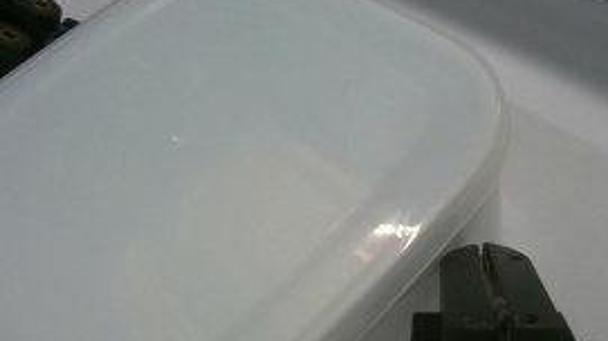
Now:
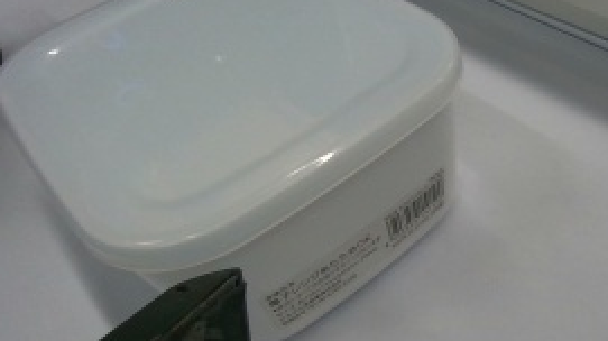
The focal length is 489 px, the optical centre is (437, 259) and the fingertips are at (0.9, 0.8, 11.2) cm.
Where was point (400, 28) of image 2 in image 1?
[419, 71]
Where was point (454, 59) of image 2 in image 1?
[498, 116]
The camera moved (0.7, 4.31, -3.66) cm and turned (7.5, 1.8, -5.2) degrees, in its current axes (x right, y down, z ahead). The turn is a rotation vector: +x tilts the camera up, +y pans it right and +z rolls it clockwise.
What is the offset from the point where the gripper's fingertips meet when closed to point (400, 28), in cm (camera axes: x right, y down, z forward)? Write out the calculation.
In image 1: (419, 71)
Lens distortion: small
Without the rotation = (419, 71) rotated by (-7.5, -1.8, 5.2) degrees = (418, 140)
Shift in y = 140 - 28 = 112 px
Pixels from centre = 140 - 259 = -119 px
Depth = (focal length * move down - pixels from centre * move ahead) / shift = (489 * 4.31 - (-119) * (-3.66)) / 112 = (2107.59 - 435.54) / 112 = 1672.05 / 112 = 14.9 cm
Right of the camera = (x - centre x) * depth / focal length = (400 - 437) * 14.9 / 489 = -1.1 cm
Down from the camera = (y - centre y) * depth / focal length = (28 - 259) * 14.9 / 489 = -7.0 cm
Offset = (right, down, depth) - fingertips = (-1.1, -7.0, 14.9) - (0.9, 0.8, 11.2) = (-2.0, -7.8, 3.7) cm
Between the fingers? no
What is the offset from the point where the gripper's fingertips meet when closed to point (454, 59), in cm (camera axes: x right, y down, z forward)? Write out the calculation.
In image 1: (498, 116)
Lens distortion: small
Without the rotation = (498, 116) rotated by (-7.5, -1.8, 5.2) degrees = (490, 189)
Shift in y = 189 - 59 = 130 px
Pixels from centre = 189 - 259 = -70 px
Depth = (focal length * move down - pixels from centre * move ahead) / shift = (489 * 4.31 - (-70) * (-3.66)) / 130 = (2107.59 - 256.2) / 130 = 1851.39 / 130 = 14.2 cm
Right of the camera = (x - centre x) * depth / focal length = (454 - 437) * 14.2 / 489 = 0.5 cm
Down from the camera = (y - centre y) * depth / focal length = (59 - 259) * 14.2 / 489 = -5.8 cm
Offset = (right, down, depth) - fingertips = (0.5, -5.8, 14.2) - (0.9, 0.8, 11.2) = (-0.4, -6.6, 3.0) cm
Between the fingers? no
